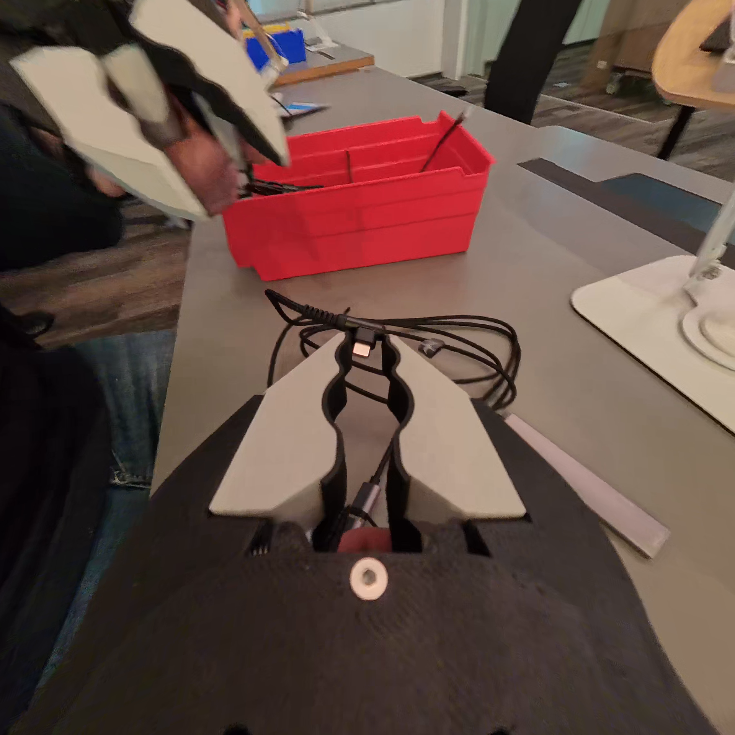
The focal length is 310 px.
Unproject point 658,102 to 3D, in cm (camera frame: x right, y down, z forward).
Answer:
(247.8, -225.9, 262.8)

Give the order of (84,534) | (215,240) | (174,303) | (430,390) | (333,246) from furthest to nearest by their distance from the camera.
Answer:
1. (174,303)
2. (215,240)
3. (333,246)
4. (84,534)
5. (430,390)

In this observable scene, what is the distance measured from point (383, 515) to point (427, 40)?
18.903 feet

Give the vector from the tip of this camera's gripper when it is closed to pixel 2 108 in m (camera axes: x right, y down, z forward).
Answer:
(-0.235, -0.152, 0.046)

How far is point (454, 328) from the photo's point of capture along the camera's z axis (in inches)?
12.19

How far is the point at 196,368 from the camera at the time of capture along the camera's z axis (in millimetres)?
313

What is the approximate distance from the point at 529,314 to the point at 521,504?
290mm

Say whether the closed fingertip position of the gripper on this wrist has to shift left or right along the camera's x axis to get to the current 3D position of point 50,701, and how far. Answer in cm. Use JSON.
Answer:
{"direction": "left", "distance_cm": 4.2}

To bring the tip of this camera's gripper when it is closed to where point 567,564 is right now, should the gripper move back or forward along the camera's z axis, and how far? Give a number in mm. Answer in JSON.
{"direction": "back", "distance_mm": 97}

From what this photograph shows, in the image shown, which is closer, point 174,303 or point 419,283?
point 419,283

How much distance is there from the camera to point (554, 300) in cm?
31.9

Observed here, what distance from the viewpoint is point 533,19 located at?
36.03 inches

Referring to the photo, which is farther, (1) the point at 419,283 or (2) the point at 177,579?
(1) the point at 419,283

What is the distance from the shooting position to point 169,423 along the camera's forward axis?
274 mm

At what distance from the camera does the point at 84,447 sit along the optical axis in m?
0.271

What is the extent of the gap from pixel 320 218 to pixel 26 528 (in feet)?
1.151

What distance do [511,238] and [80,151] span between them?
41.8 cm

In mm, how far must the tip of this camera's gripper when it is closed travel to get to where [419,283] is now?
235

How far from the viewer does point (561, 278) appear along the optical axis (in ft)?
1.117

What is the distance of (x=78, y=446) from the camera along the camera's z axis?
26.8cm

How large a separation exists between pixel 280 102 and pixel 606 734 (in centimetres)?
156.1

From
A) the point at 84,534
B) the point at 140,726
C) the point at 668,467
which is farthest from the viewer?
the point at 84,534

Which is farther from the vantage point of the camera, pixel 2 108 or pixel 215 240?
pixel 215 240

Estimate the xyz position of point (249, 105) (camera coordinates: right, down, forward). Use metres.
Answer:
(-0.049, -0.109, 0.128)

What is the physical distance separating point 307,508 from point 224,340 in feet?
1.016

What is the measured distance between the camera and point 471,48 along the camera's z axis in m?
3.905

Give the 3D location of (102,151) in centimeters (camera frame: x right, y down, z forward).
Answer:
(-10.1, -8.3, 11.8)
